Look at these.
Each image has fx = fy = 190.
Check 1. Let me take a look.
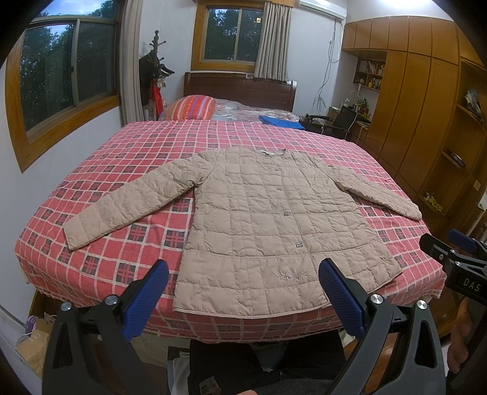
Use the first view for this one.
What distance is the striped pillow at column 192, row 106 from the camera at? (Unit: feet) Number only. 5.2
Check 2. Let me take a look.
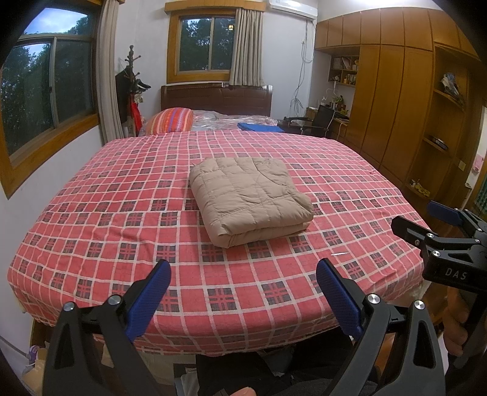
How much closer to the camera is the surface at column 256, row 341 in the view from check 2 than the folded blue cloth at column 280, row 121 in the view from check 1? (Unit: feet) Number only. 5.9
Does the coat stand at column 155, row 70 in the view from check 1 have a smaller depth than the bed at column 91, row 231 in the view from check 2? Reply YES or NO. NO
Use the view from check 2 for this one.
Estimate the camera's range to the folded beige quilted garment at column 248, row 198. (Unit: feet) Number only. 0.8
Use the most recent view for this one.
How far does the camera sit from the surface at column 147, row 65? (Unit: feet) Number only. 7.0
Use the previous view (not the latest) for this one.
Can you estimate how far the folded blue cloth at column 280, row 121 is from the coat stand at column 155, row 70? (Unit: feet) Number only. 6.0
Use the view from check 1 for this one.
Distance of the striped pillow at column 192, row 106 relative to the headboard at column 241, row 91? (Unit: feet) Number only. 4.6
